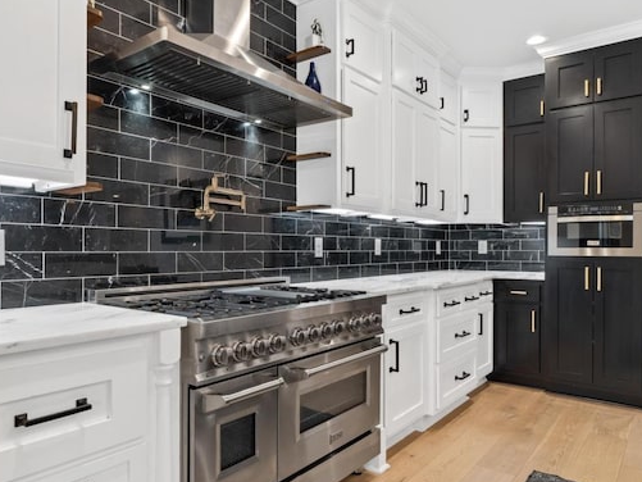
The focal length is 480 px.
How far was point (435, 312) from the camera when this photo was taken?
3.16 m

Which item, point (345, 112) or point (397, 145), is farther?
point (397, 145)

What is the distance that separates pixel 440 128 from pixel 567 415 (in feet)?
7.77

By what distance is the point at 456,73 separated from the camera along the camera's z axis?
4.42m

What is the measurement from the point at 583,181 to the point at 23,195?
385 cm

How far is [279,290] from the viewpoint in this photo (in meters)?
2.55

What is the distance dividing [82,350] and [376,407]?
164 centimetres

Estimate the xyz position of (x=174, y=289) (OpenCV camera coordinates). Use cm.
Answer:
(-68, 22, 218)

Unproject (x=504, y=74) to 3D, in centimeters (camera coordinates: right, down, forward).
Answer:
(165, -150, 448)

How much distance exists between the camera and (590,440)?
3.04 m

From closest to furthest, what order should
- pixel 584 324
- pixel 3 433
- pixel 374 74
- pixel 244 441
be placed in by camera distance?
pixel 3 433 < pixel 244 441 < pixel 374 74 < pixel 584 324

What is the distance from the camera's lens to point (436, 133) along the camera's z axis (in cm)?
396

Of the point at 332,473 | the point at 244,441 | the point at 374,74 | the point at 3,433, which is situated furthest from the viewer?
the point at 374,74

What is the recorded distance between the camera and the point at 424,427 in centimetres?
315

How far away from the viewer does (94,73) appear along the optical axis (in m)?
1.93

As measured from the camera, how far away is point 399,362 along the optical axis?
109 inches

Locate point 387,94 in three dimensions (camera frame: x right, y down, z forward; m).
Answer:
(0.45, -0.99, 3.29)

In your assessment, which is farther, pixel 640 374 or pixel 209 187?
pixel 640 374

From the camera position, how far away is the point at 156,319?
147cm

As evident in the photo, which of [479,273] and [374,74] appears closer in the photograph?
[374,74]

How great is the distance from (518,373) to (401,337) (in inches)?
74.5

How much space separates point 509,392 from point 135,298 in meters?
3.22

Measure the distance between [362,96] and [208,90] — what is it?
1158 millimetres
